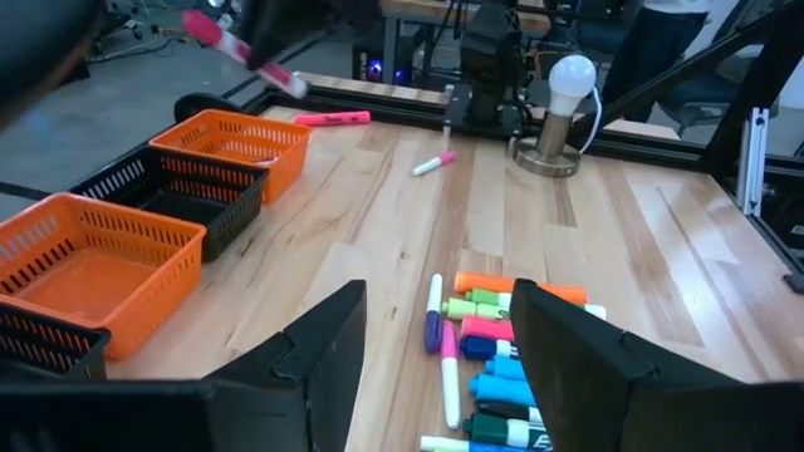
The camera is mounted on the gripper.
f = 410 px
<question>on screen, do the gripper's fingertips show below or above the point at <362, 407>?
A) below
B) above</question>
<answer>B</answer>
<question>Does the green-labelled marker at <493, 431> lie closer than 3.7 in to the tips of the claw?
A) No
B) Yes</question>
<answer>A</answer>
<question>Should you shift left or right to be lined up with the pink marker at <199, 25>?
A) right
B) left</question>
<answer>B</answer>
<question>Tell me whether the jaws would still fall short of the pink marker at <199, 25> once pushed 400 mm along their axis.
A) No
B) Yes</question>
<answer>A</answer>
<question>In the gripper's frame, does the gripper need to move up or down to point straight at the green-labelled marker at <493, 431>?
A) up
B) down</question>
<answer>B</answer>
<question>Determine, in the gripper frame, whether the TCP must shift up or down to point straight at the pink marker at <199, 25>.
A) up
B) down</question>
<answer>A</answer>
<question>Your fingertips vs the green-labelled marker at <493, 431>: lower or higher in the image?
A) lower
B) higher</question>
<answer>B</answer>
